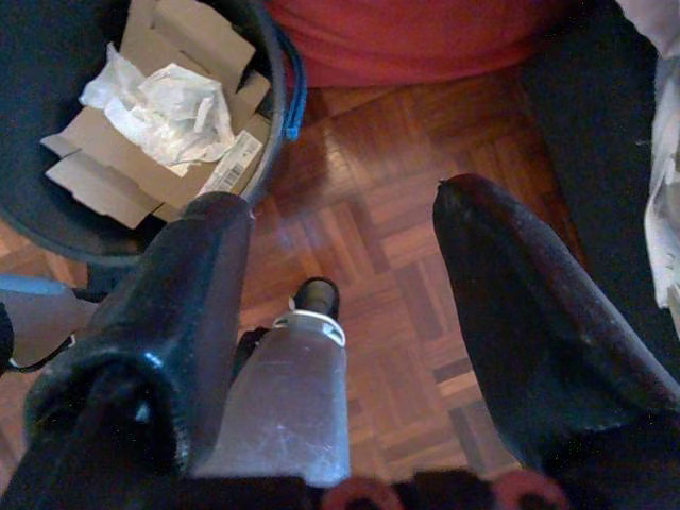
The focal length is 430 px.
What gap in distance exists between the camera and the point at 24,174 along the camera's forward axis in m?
0.419

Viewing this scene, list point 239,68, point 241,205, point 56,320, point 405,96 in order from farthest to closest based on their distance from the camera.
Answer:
point 405,96 > point 239,68 > point 56,320 > point 241,205

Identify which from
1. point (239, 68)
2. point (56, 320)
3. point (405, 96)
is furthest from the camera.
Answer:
point (405, 96)

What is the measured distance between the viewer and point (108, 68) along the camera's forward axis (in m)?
0.489

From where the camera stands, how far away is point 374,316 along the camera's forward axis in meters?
0.656

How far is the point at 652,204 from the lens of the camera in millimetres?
408

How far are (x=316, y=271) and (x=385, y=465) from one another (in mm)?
330

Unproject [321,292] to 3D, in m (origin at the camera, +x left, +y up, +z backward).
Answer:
(0.022, -0.063, -0.606)

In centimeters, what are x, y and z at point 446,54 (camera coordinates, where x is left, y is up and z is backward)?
(-13.4, 23.5, -52.0)

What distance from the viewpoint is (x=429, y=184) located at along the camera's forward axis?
62.7 cm

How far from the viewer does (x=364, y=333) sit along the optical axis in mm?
660

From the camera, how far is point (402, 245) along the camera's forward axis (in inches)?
25.25

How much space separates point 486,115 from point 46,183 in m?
0.552

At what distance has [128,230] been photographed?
1.569 feet

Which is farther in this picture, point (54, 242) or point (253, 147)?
point (253, 147)

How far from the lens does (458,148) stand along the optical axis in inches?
24.35

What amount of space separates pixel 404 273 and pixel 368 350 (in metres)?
0.131

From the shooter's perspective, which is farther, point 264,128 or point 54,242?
point 264,128

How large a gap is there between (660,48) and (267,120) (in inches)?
14.27

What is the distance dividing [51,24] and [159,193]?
0.641ft

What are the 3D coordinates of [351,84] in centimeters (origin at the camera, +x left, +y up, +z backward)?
(-1.9, 21.5, -56.5)

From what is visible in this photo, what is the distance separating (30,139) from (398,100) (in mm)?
450

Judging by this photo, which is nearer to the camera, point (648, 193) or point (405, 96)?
point (648, 193)
